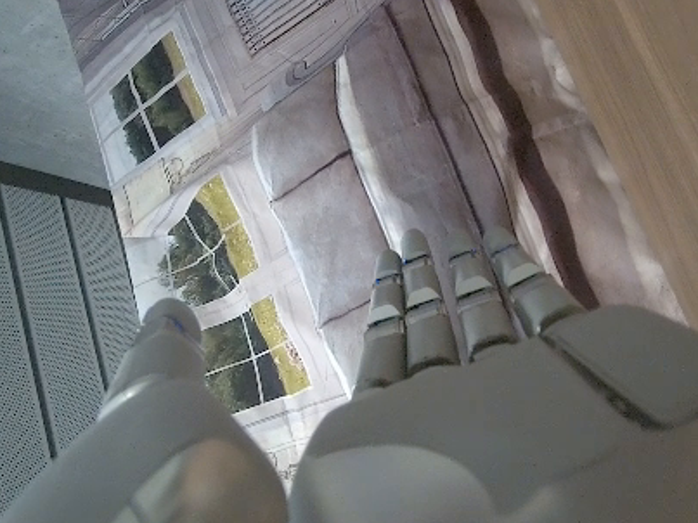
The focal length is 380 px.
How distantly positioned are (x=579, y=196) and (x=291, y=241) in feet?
1.323

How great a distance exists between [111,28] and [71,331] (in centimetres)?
97.3

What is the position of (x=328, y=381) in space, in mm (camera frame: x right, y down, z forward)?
(-28, 165, 574)

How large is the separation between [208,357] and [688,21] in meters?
0.737

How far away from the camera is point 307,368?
59.8cm

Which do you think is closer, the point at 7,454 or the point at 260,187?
the point at 260,187

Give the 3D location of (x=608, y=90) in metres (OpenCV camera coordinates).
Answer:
(0.291, -0.175, 0.408)

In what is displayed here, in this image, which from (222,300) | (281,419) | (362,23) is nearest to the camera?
(362,23)

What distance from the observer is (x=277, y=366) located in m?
0.639

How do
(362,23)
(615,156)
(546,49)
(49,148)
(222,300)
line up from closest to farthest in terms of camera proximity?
(615,156) → (546,49) → (362,23) → (222,300) → (49,148)

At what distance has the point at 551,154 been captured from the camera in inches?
19.29

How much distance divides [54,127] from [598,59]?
5.230ft

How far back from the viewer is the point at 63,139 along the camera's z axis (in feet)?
4.765

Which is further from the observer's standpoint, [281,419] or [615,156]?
[281,419]

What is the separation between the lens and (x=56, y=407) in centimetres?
128.5

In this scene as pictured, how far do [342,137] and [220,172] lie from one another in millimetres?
211

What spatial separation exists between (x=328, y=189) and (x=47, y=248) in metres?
1.346

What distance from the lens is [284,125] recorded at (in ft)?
1.968

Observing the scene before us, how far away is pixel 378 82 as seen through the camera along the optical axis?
54.7 centimetres

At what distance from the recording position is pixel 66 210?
1.566 metres

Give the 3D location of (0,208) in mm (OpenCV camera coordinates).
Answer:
(-1111, -152, 1391)

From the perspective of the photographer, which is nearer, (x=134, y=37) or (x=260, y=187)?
(x=260, y=187)

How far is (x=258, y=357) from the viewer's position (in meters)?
0.680
